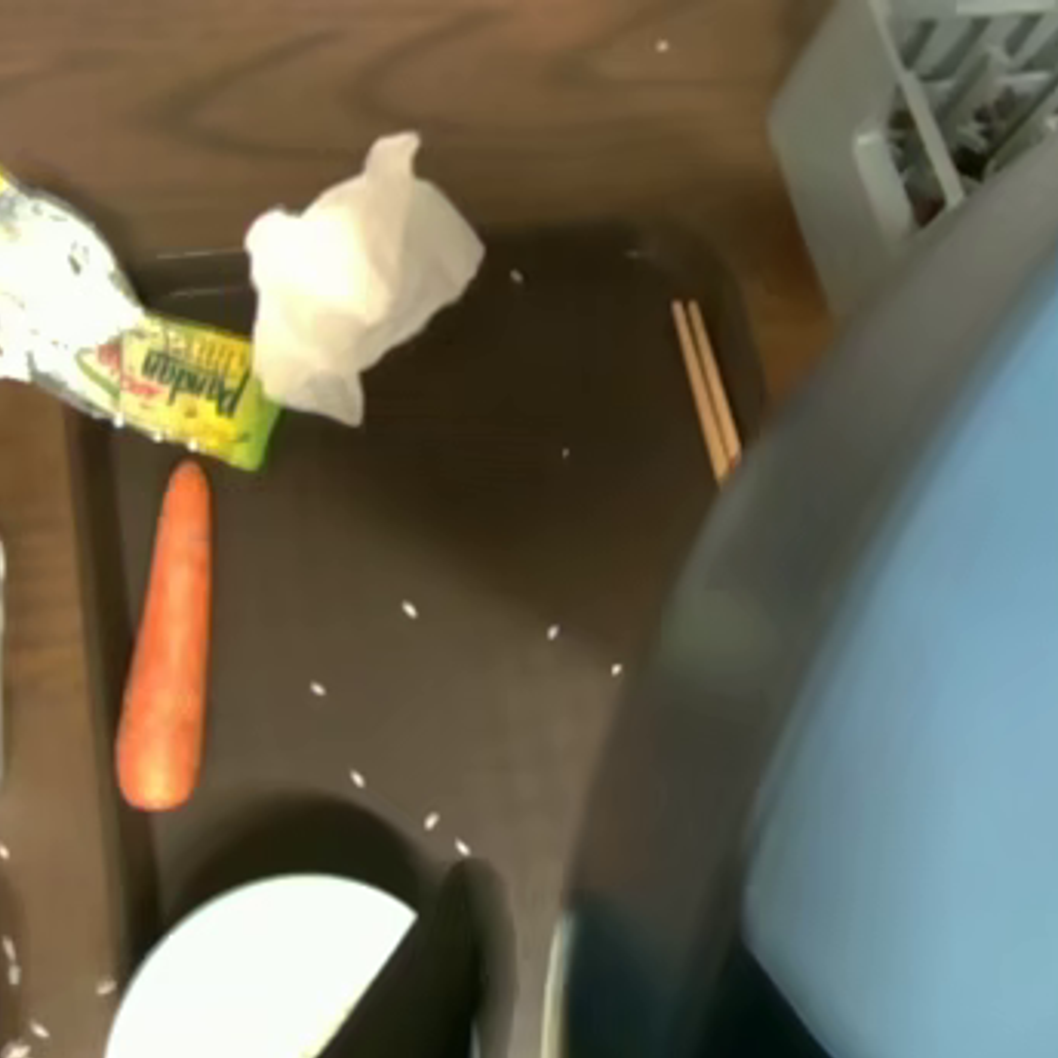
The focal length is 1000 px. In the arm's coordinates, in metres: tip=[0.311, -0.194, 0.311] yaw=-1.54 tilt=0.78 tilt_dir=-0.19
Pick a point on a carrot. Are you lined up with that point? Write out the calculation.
Carrot: pixel (164, 721)
Where the gripper would land if lowered vertically: (394, 870)
Error right in the image ≈ -0.086 m
Error up in the image ≈ 0.052 m
Image right, in the arm's axes = (cos(yaw), sin(yaw)) = (cos(-1.54), sin(-1.54)) = (0.031, -1.000)
Image up, in the arm's axes = (-sin(yaw), cos(yaw)) = (1.000, 0.031)
Move = error right × image right + error up × image up = -0.086 × (0.031, -1.000) + 0.052 × (1.000, 0.031) = (0.049, 0.088) m
Target = tip + move = (0.311, -0.194) + (0.049, 0.088) = (0.360, -0.106) m
Length of the move = √(0.049² + 0.088²) = 0.101 m
Lined up (within 0.02 m)? 0.101 ≥ 0.02, so no
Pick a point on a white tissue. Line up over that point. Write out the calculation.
White tissue: pixel (361, 262)
Where the gripper would land if lowered vertically: (394, 870)
Error right in the image ≈ -0.030 m
Error up in the image ≈ 0.249 m
Image right, in the arm's axes = (cos(yaw), sin(yaw)) = (cos(-1.54), sin(-1.54)) = (0.031, -1.000)
Image up, in the arm's axes = (-sin(yaw), cos(yaw)) = (1.000, 0.031)
Move = error right × image right + error up × image up = -0.030 × (0.031, -1.000) + 0.249 × (1.000, 0.031) = (0.248, 0.038) m
Target = tip + move = (0.311, -0.194) + (0.248, 0.038) = (0.559, -0.156) m
Length of the move = √(0.248² + 0.038²) = 0.251 m
Lined up before the move (within 0.02 m)? 0.251 ≥ 0.02, so no
